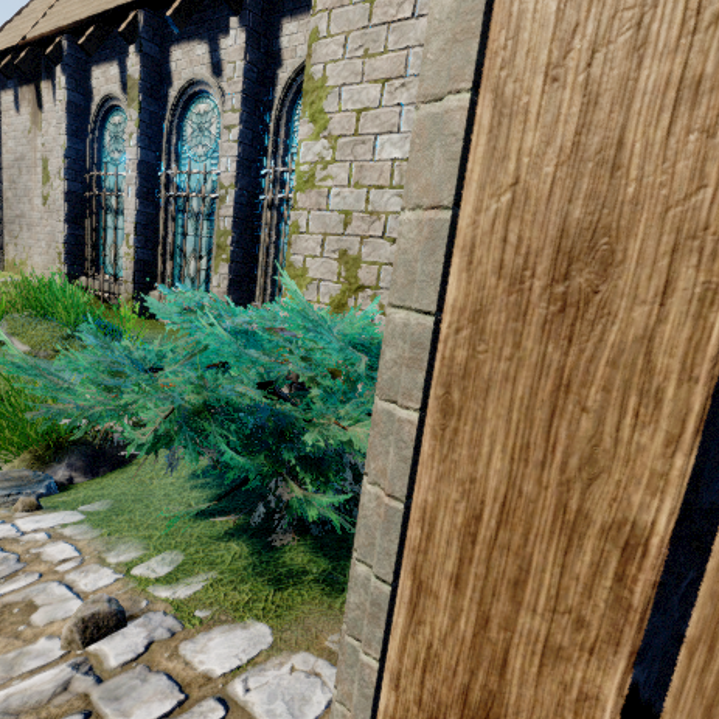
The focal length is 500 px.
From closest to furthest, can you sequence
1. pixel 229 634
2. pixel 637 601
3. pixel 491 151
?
pixel 637 601 → pixel 491 151 → pixel 229 634

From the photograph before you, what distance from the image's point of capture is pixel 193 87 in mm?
9787

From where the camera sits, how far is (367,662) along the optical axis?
1.02m

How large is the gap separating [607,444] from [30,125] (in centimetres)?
1718

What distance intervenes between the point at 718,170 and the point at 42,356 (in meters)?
7.47

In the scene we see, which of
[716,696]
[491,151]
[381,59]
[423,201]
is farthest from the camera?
[381,59]

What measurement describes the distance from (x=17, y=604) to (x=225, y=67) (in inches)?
375

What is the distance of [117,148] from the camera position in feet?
37.9

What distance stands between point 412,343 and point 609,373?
0.37 m

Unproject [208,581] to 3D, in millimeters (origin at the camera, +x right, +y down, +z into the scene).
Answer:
(-701, 1040, 2253)

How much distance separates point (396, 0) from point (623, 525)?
4.23 meters

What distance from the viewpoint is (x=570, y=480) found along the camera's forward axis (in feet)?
2.19

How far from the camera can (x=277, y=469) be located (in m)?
2.51

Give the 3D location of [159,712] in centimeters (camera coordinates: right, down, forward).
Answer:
(-63, 111, 149)

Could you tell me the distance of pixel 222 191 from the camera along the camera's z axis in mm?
8820

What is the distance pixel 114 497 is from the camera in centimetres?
340

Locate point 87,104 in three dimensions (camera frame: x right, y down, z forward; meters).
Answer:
(-6.31, -5.87, 12.03)

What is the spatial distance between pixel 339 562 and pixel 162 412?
114 cm

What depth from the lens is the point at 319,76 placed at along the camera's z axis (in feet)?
13.9

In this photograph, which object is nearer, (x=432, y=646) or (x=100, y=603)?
(x=432, y=646)

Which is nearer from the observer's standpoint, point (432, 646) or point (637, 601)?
point (637, 601)

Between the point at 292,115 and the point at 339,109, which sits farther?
the point at 292,115

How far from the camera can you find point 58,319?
6932 millimetres
